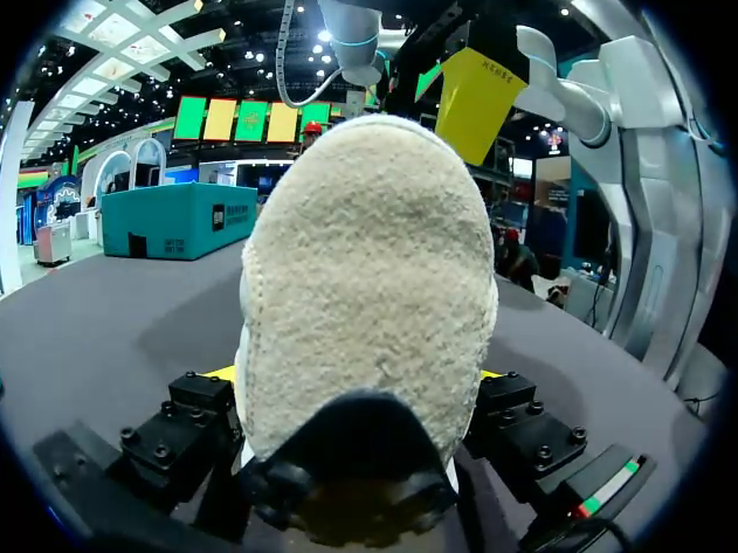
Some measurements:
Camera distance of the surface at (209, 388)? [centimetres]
5.9 cm from the camera.
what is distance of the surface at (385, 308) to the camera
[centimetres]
It's about 4.8 cm away.
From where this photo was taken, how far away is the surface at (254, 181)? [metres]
About 4.122 m from the camera.
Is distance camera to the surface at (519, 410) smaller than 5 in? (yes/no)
Yes
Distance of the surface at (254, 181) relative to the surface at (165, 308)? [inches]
Best guess: 187.7 in.
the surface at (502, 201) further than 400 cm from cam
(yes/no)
No
